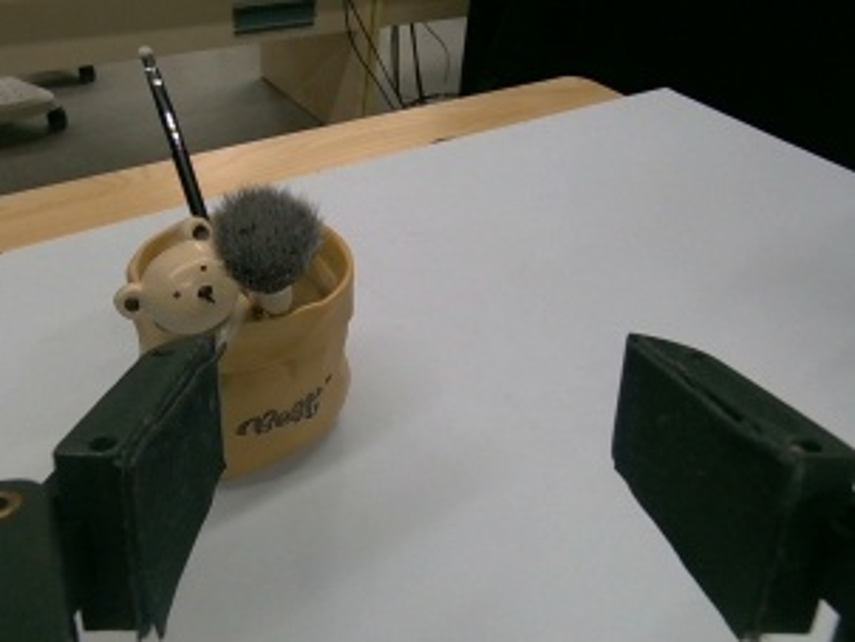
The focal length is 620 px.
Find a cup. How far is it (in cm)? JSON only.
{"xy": [281, 383], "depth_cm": 21.0}
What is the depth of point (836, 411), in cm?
29.4
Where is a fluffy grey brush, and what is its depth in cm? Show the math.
Position in the image: (267, 238)
Edges: (238, 286), (286, 190)
Span in the image = √((286 - 238)² + (286 - 190)²) = 107 px
Physical span ≈ 2.5 cm
Distance = focal length · physical span / span in the image = 620 · 2.5 / 107 = 14.5 cm
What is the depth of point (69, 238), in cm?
34.2
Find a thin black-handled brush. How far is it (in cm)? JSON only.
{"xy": [171, 125], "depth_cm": 21.7}
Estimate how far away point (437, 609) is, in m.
0.209
